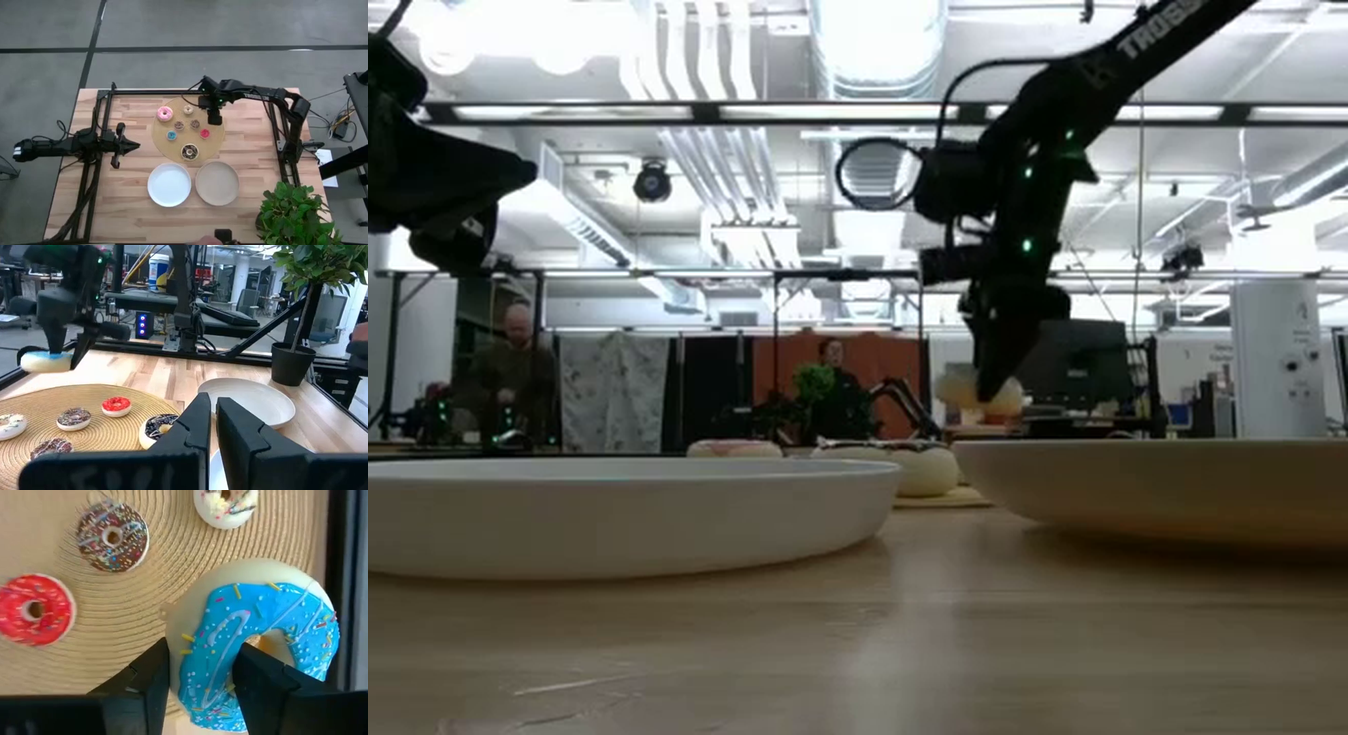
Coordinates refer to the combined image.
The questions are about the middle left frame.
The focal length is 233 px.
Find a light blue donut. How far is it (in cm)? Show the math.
Position in the image: (45, 360)
Opposite edges: (46, 351), (46, 372)
Size in pixels = 372 − 351 = 21 px
Physical size ≈ 3.6 cm
Distance = focal length × physical size / size in pixels = 233 × 3.6 / 21 = 39.9 cm
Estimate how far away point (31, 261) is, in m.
0.32
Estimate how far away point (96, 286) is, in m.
0.39
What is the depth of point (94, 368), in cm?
68.3
